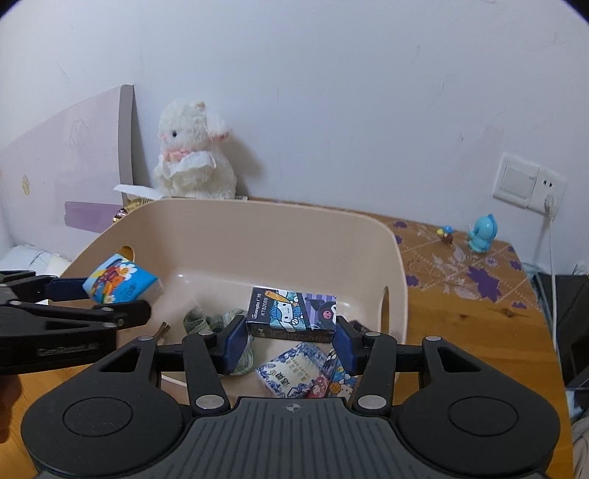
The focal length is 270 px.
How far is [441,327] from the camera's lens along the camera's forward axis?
297mm

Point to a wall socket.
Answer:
[526, 182]

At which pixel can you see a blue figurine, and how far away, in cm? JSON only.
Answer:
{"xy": [480, 235], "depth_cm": 40.0}

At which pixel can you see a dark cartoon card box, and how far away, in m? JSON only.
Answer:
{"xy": [292, 313], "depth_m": 0.135}

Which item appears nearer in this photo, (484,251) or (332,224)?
(332,224)

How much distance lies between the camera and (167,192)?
45.6 cm

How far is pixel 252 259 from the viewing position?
33.2 centimetres

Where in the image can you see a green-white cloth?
[206,318]

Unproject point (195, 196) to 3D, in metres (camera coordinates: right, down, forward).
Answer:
(-0.174, -0.111, 0.456)

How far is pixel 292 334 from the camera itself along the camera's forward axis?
13.1 centimetres

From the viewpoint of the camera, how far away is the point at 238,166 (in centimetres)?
54.7

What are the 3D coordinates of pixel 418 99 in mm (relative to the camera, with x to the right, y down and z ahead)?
(206, -265, 367)

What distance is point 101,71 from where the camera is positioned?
1.505ft

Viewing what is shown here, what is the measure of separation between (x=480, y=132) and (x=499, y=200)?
0.140 m

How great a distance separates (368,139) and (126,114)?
54.3 centimetres

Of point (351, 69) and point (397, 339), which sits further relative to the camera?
point (351, 69)

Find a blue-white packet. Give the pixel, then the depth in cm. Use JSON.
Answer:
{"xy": [290, 372], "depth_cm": 23.5}

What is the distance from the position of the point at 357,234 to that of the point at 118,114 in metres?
0.590

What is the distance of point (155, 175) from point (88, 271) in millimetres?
286

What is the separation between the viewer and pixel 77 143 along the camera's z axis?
1.763 feet

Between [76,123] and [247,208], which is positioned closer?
[247,208]

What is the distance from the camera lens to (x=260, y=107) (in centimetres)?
45.7

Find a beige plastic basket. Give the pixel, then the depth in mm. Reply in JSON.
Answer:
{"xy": [279, 228], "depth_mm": 300}
